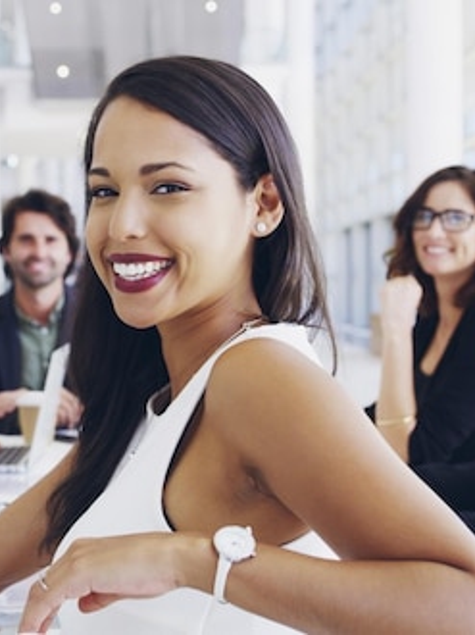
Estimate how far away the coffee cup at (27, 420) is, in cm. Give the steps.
Opposite edges: (39, 391), (26, 444)
Actual size ~ 14.3 cm
Size in the image = sqrt((39 - 26)**2 + (444 - 391)**2) = 55 px
Focal length ~ 1010 px
Depth = focal length * actual size / size in the image = 1010 * 14.3 / 55 = 262.6 cm
